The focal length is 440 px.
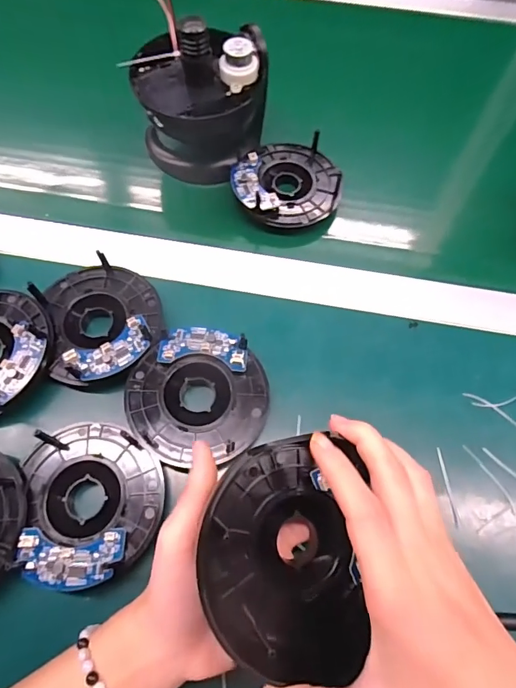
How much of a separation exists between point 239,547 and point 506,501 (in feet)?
0.665

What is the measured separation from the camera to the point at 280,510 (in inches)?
9.54

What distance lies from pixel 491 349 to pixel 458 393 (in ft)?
0.171

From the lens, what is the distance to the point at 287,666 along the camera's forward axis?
0.731ft

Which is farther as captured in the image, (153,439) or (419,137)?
(419,137)

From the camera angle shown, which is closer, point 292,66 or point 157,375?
point 157,375

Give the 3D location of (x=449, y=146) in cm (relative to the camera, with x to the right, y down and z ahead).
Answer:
(36.6, -37.8, 84.0)

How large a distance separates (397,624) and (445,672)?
0.92 inches

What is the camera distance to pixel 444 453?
1.063 feet

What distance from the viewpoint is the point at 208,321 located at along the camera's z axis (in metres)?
0.363

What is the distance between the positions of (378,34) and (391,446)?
81.5 centimetres

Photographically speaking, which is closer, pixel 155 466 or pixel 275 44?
pixel 155 466

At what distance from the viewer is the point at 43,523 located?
28.5 cm

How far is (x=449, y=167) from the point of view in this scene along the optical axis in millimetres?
864

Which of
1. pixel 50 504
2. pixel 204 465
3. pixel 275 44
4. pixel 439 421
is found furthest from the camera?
pixel 275 44

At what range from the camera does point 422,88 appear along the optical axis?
799 millimetres

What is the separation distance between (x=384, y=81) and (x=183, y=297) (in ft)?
2.303

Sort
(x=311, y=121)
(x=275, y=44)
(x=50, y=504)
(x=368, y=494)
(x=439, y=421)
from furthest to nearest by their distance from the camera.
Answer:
(x=311, y=121) > (x=275, y=44) > (x=439, y=421) > (x=50, y=504) > (x=368, y=494)

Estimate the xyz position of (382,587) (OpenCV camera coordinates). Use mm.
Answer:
(51, 101, 181)

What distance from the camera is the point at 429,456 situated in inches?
12.77

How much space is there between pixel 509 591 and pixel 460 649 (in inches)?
5.81

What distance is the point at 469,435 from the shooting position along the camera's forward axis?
329 mm

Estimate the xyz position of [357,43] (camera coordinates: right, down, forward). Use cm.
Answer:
(17.8, -54.1, 79.0)
